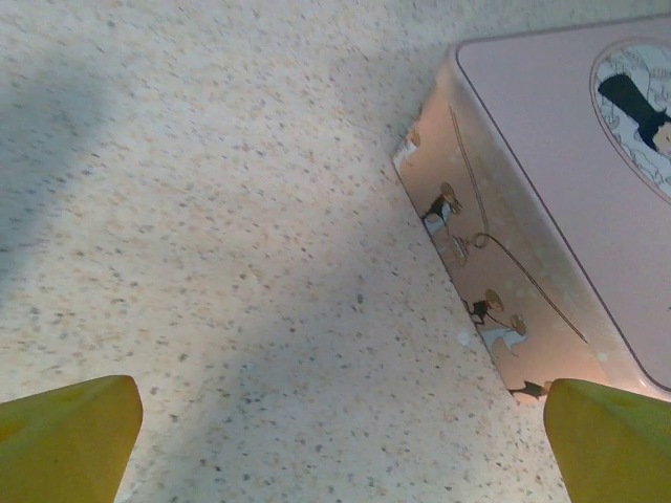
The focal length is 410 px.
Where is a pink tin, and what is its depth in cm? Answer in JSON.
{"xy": [532, 162], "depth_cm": 17.5}
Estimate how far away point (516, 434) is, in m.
0.217
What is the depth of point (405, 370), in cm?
21.6
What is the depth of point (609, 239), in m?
0.168
